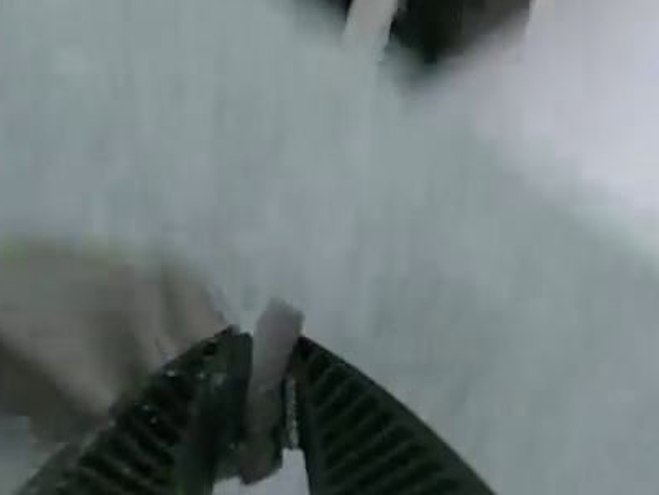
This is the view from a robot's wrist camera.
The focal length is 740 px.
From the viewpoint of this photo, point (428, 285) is 0.361 m away.
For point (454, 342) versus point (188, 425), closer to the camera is point (188, 425).
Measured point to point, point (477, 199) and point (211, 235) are 0.153 m apart.
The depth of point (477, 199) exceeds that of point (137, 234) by 0.103 m.
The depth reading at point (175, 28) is 0.321 m.
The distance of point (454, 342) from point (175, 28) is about 0.193 m.
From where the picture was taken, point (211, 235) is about 0.306 m away.
